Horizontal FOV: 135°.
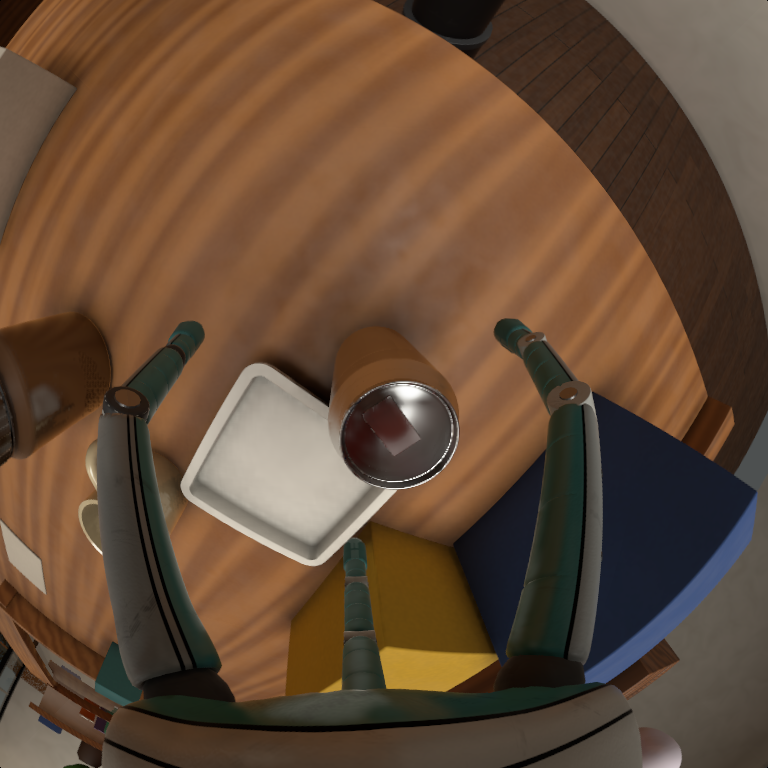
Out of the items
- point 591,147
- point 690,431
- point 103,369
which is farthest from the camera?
point 591,147

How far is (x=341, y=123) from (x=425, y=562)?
38.4 cm

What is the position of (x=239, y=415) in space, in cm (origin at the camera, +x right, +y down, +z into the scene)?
(-11.8, 2.6, 24.9)

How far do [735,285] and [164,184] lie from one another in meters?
3.063

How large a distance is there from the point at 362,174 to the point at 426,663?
0.371 meters

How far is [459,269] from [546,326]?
95mm

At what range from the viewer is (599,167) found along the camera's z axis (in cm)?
104.7

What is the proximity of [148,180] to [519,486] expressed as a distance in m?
0.442

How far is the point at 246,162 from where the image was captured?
0.193 metres

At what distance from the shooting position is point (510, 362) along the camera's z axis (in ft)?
0.872

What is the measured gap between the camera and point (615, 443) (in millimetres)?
228

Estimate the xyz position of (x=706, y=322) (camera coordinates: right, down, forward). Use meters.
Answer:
(2.116, -0.404, 1.369)

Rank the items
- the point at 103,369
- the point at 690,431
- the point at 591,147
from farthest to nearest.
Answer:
1. the point at 591,147
2. the point at 690,431
3. the point at 103,369

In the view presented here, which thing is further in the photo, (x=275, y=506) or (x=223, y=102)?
(x=275, y=506)

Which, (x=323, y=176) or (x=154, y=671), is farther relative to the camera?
(x=323, y=176)

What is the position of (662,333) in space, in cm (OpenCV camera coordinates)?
(32.1, -5.8, 27.8)

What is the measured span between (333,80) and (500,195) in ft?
0.546

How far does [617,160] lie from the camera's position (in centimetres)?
103.6

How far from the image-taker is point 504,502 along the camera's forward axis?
0.301m

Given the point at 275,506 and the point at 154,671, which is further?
the point at 275,506

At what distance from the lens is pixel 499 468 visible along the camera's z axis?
0.298m

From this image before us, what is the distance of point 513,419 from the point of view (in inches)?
11.15

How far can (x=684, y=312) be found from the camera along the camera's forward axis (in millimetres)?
1323
